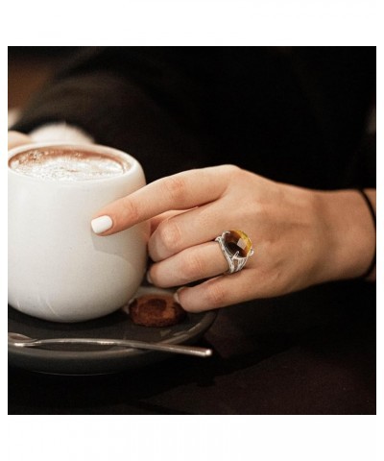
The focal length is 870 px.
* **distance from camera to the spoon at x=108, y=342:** 44.6 cm.
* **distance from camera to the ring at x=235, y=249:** 48.8 cm.
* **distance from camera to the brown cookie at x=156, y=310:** 48.7 cm.
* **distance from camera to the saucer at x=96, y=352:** 43.6 cm.
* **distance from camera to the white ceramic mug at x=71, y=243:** 44.9 cm.
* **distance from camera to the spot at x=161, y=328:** 47.5 cm.
